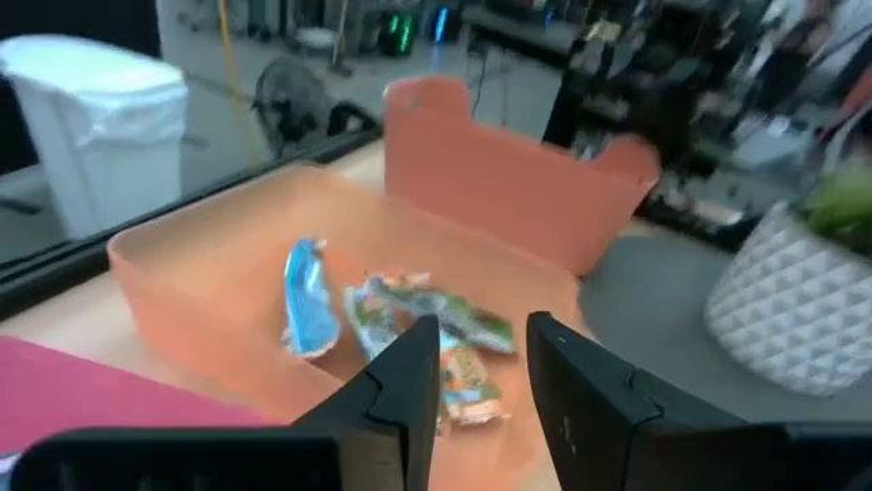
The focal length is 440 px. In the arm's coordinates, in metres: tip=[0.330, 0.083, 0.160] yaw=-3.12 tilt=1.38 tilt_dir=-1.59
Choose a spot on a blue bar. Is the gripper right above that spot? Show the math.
Blue bar: pixel (307, 295)
Going straight down, the gripper lands: below the image
Error right in the image ≈ -0.075 m
Error up in the image ≈ 0.163 m
Image right, in the arm's axes = (cos(yaw), sin(yaw)) = (cos(-3.12), sin(-3.12)) = (-1.000, -0.022)
Image up, in the arm's axes = (-sin(yaw), cos(yaw)) = (0.022, -1.000)
Move = error right · image right + error up · image up = -0.075 · (-1.000, -0.022) + 0.163 · (0.022, -1.000) = (0.079, -0.161) m
Goal = tip + move = (0.330, 0.083) + (0.079, -0.161) = (0.409, -0.078) m
Distance to move = √(0.079² + (-0.161)²) = 0.179 m
Lined up (within 0.02 m)? 0.179 ≥ 0.02, so no
